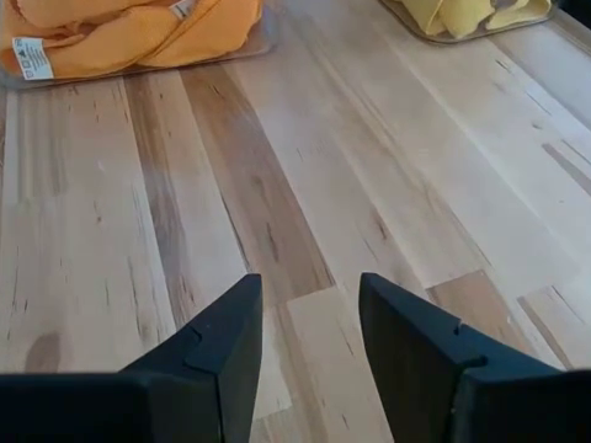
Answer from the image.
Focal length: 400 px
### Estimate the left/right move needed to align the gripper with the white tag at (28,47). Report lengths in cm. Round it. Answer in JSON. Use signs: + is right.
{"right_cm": -20}

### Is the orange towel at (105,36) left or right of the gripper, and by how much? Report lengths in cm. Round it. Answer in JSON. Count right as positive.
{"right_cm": -14}

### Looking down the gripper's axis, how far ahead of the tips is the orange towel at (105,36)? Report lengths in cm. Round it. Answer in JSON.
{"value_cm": 23}

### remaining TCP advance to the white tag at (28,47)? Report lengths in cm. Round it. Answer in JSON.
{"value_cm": 22}

